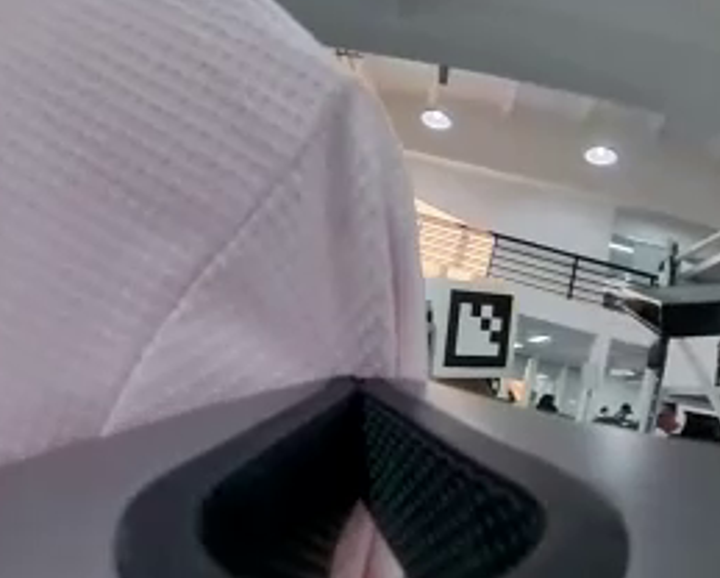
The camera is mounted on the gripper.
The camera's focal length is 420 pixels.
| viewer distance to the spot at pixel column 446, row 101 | 6.14 metres |
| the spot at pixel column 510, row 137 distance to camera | 6.03 metres |
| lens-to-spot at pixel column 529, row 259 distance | 6.31 metres |
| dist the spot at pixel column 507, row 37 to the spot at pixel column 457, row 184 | 4.90 metres |
